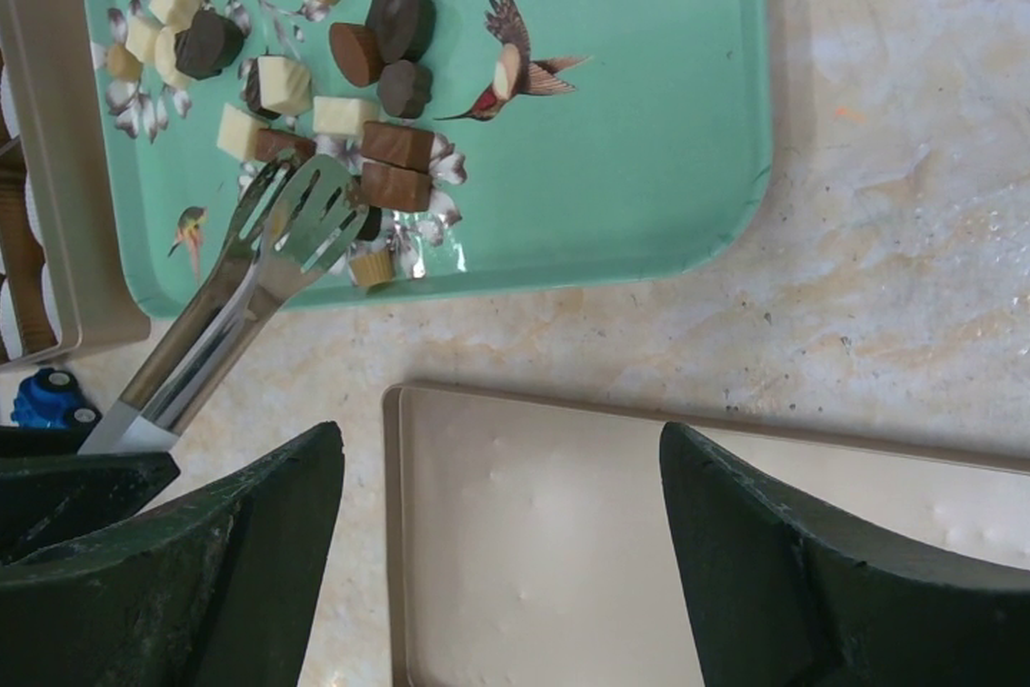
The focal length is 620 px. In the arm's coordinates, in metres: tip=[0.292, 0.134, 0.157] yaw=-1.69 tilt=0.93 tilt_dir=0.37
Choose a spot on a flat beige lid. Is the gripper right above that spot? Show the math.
Flat beige lid: at (555, 537)
Spot straight below the gripper: (678, 372)
Offset right in the image: about -0.061 m
Offset up in the image: about -0.089 m
Image right, in the arm's axes = (cos(yaw), sin(yaw)) = (cos(-1.69), sin(-1.69)) = (-0.119, -0.993)
Image up, in the arm's axes = (-sin(yaw), cos(yaw)) = (0.993, -0.119)
Move = offset right * image right + offset up * image up = -0.061 * (-0.119, -0.993) + (-0.089) * (0.993, -0.119) = (-0.081, 0.071) m
Goal = tip + move = (0.292, 0.134) + (-0.081, 0.071) = (0.211, 0.205) m
Length of the move = sqrt((-0.081)^2 + 0.071^2) = 0.108 m
Lined up (within 0.02 m)? 0.108 >= 0.02, so no
